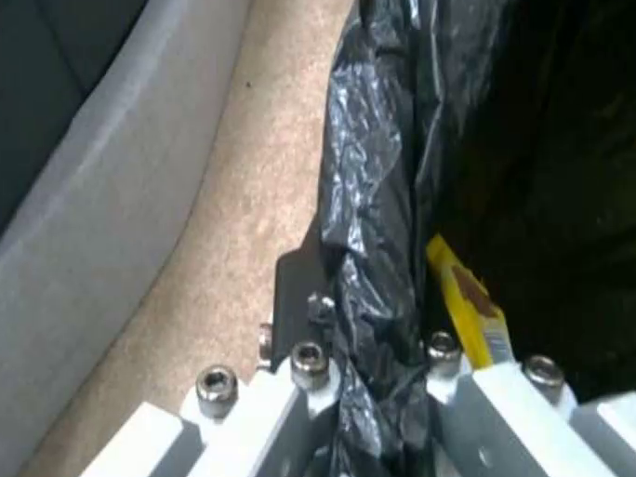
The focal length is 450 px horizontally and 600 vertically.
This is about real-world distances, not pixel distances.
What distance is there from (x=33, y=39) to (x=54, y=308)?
0.189 m

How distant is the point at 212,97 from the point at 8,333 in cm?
34.6

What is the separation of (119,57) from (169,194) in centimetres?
13.0

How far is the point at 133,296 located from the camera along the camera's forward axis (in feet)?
1.728

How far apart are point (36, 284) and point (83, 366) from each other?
0.114 metres

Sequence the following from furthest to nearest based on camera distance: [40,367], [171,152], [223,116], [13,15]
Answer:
[223,116], [171,152], [40,367], [13,15]

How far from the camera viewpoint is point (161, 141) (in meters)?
0.510

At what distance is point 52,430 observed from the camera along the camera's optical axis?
476 mm

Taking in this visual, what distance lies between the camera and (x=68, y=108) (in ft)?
1.396

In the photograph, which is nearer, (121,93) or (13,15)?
(13,15)

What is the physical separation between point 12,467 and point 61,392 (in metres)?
0.071

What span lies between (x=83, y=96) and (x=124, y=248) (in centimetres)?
12.7

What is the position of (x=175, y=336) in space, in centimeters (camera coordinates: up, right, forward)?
(-8.5, -16.5, 51.4)

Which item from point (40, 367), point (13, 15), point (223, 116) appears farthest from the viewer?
point (223, 116)

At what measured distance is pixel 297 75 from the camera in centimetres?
69.9

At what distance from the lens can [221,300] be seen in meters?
0.526

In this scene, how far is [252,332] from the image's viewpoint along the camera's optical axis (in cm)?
50.3

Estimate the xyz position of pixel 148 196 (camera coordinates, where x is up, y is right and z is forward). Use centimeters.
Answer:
(3.6, -19.3, 50.4)

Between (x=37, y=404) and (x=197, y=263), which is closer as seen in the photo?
(x=37, y=404)

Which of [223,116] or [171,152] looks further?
[223,116]

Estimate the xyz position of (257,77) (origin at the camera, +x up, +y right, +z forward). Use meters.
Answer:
(0.189, -0.096, 0.709)

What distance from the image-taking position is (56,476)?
0.454 meters

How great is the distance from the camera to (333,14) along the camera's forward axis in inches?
30.20
